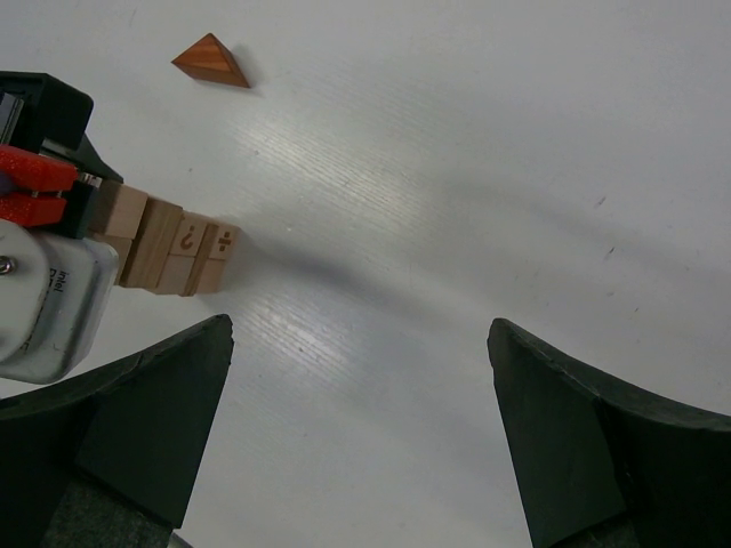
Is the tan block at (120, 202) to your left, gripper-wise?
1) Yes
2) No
1
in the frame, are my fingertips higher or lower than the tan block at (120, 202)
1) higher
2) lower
2
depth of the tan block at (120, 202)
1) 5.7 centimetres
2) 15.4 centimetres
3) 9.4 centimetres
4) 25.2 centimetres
4
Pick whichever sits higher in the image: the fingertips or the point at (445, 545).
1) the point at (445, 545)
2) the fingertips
2
